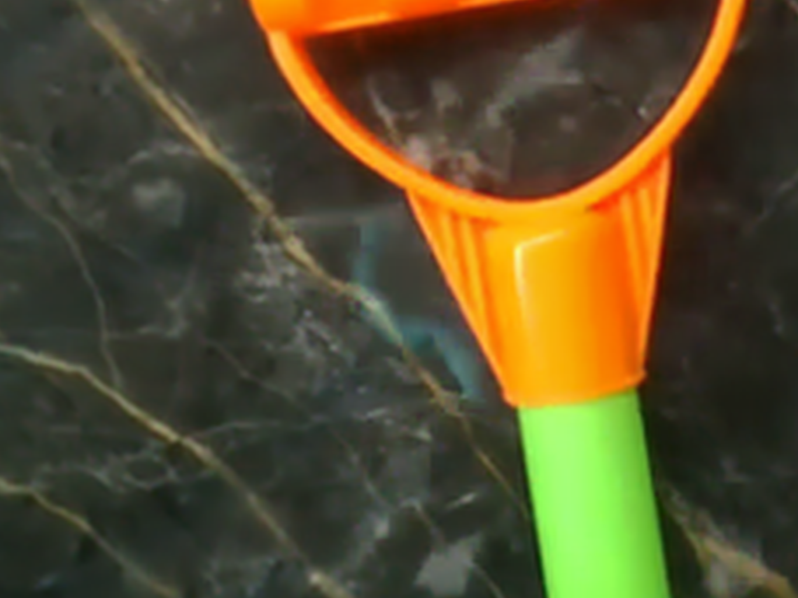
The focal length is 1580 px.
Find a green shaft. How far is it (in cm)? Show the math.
Position in the image: (579, 438)
Opposite edges: (544, 582), (661, 564)
Size in the image = sqrt((661 - 544)^2 + (582 - 564)^2) = 118 px
Real size ≈ 1.8 cm
Distance from the camera = focal length * real size / size in the image = 1580 * 1.8 / 118 = 24.1 cm
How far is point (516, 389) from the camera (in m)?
0.247
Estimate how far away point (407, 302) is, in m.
0.265
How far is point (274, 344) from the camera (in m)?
0.266
